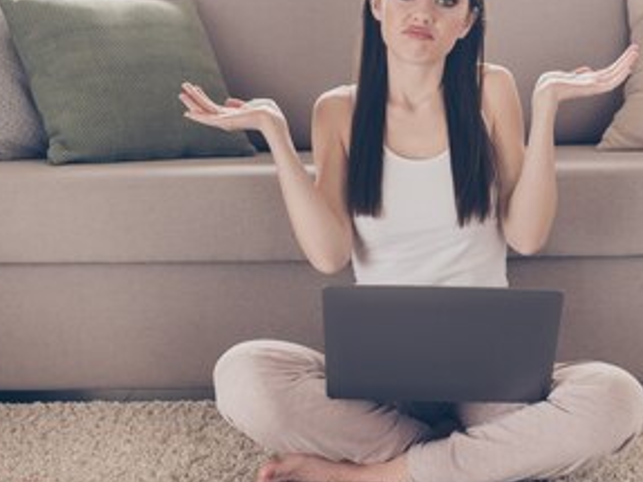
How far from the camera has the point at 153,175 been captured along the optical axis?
2.06 m

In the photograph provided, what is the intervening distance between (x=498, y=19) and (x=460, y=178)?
38.1 inches

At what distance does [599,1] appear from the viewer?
8.36 feet

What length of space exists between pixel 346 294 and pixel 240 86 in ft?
3.93

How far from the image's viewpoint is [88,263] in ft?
6.86

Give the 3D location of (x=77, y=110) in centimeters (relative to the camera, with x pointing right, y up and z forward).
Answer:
(-48, 26, 222)

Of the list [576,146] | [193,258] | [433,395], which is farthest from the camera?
[576,146]

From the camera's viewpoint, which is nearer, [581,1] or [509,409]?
[509,409]

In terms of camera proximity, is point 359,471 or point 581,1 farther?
point 581,1

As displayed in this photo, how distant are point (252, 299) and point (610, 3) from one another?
1.13 m

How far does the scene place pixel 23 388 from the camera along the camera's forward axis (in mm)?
2149

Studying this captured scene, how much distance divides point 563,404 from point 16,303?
1.06 meters

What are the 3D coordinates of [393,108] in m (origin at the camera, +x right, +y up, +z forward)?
(0.11, 0.21, 1.78)

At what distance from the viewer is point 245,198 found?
2.02 meters

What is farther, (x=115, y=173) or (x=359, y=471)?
(x=115, y=173)

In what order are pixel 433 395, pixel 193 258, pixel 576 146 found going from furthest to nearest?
pixel 576 146, pixel 193 258, pixel 433 395

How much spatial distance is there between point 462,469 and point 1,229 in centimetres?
97

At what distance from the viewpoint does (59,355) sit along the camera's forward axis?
6.97ft

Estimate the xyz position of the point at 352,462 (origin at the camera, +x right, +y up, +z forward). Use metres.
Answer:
(0.05, -0.34, 1.68)

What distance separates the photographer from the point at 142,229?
2.05m

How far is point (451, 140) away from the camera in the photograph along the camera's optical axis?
1.72m

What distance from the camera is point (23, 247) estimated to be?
2069mm

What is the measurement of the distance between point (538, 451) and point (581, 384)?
0.11 metres
